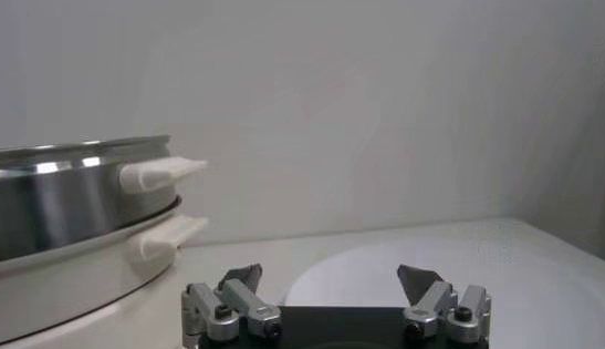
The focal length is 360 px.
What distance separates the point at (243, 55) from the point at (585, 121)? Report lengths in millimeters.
Approximately 642 mm
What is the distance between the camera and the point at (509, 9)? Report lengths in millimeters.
Approximately 626 mm
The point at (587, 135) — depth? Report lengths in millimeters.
Approximately 661 mm
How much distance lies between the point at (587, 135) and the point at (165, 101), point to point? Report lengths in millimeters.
Approximately 794 mm
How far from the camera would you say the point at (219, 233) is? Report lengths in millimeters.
Approximately 710 mm
